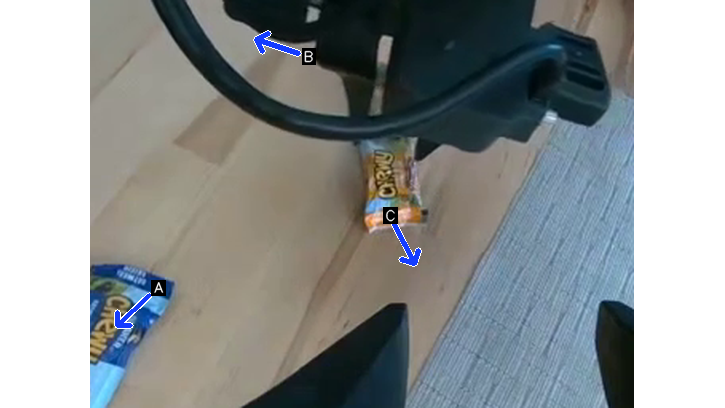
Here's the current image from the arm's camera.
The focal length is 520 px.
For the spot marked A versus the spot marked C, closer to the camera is the spot marked A.
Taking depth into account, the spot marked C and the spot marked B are 18.6 cm apart.
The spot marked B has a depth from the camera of 37.1 cm.
